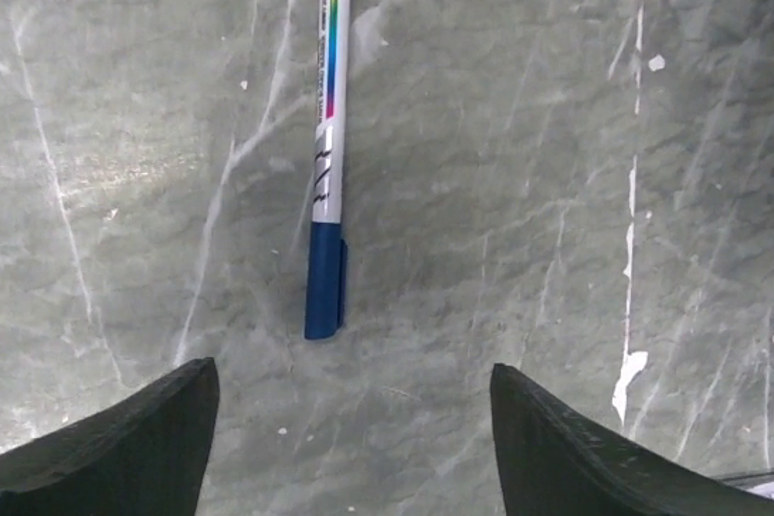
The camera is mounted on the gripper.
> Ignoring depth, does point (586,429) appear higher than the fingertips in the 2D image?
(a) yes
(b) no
b
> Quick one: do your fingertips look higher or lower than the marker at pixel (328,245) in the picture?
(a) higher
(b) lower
b
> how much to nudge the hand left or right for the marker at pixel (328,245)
left: 13 millimetres
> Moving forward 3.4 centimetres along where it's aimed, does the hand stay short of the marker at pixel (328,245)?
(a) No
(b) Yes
b
